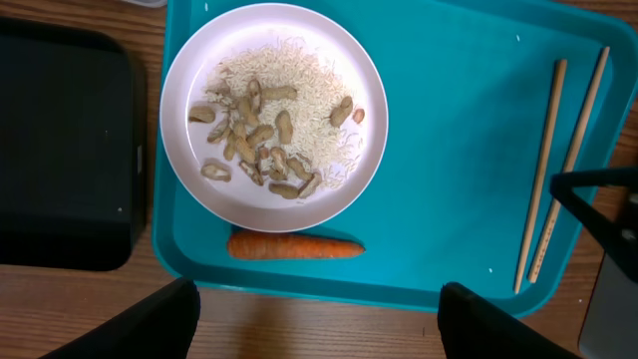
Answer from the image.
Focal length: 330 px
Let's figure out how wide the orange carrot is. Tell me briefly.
2.2 centimetres, roughly.

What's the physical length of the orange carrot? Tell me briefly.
Approximately 12.7 centimetres.

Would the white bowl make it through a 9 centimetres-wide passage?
no

